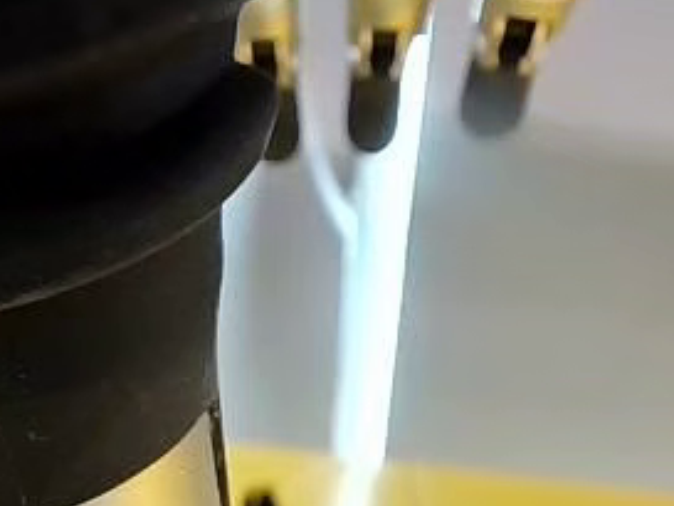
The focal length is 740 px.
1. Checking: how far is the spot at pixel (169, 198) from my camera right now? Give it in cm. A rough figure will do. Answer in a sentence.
The scene depth at the spot at pixel (169, 198) is 7 centimeters.
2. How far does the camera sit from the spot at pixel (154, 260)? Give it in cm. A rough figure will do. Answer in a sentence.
The spot at pixel (154, 260) sits 8 centimeters from the camera.
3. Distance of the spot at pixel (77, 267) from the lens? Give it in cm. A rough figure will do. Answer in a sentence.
The spot at pixel (77, 267) sits 7 centimeters from the camera.
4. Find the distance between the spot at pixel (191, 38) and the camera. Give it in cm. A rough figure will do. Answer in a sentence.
In camera coordinates, the spot at pixel (191, 38) has a depth of 7 centimeters.
